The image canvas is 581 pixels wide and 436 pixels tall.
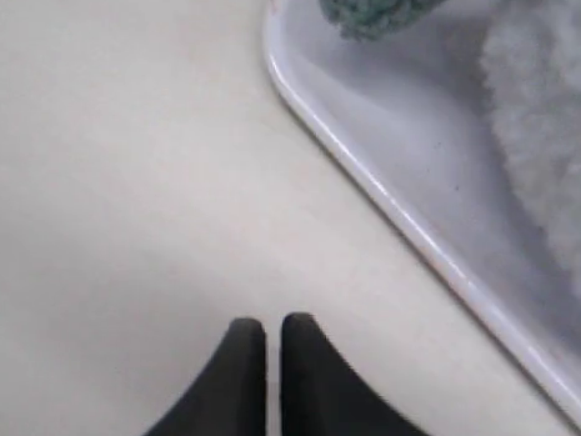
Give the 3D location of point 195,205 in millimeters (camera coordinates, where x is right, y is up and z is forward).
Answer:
(-31, 4, 198)

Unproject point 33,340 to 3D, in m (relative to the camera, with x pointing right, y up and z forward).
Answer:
(-0.083, -0.039, 0.194)

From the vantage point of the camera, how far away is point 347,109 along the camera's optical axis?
0.655 feet

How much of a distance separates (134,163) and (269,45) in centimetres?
5.9

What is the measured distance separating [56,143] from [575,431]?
0.185 metres

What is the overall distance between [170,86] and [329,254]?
7.6cm

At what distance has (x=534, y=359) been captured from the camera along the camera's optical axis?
0.191m

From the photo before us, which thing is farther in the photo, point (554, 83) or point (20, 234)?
point (20, 234)

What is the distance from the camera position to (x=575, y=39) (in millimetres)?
111

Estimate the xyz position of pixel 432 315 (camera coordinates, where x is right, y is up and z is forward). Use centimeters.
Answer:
(4.4, -3.0, 19.4)

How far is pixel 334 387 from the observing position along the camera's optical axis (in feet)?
0.285

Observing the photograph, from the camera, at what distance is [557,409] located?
19.2 cm

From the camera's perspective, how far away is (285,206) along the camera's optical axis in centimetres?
19.7

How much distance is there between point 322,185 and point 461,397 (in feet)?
0.253

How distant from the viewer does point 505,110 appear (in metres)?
0.135

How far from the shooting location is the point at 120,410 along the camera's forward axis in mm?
191

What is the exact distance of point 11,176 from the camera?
0.200m

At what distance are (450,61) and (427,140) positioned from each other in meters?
0.026

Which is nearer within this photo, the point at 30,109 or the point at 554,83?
the point at 554,83

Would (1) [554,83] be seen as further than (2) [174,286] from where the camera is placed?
No

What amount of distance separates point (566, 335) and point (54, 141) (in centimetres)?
17.2
